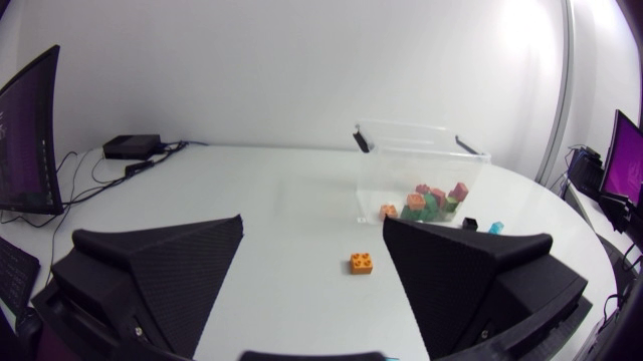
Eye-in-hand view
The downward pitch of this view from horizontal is 30 degrees.
